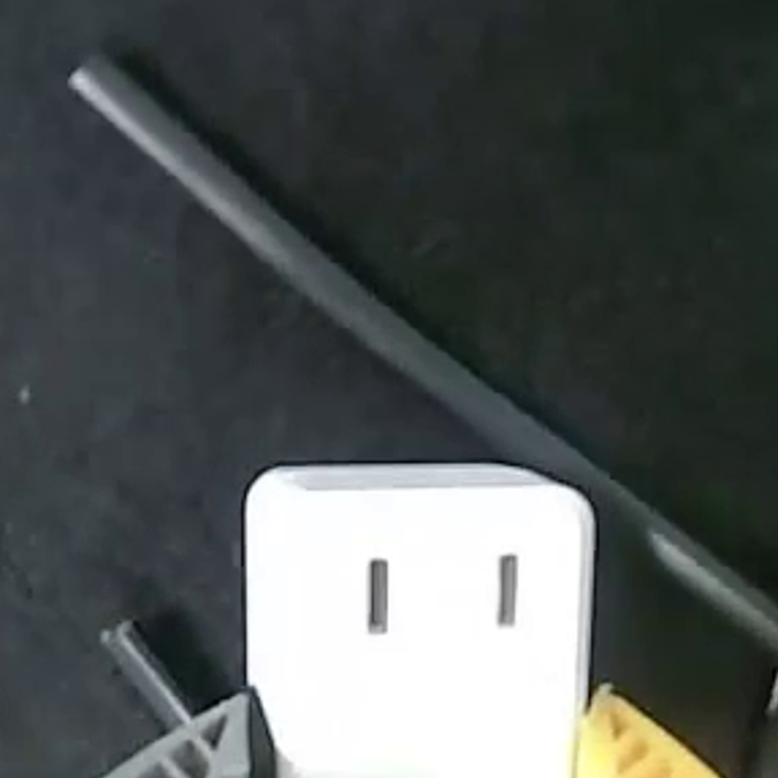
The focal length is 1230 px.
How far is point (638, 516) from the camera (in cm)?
12.1
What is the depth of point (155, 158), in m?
0.12
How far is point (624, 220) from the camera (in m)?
0.12
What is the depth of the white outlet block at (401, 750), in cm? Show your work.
Actual size ≈ 2.7 cm
Endpoints: (277, 750), (573, 750)
Size in the image = 573 − 277 = 296 px
Distance = focal length × actual size ÷ size in the image = 1230 × 2.7 ÷ 296 = 11.2 cm
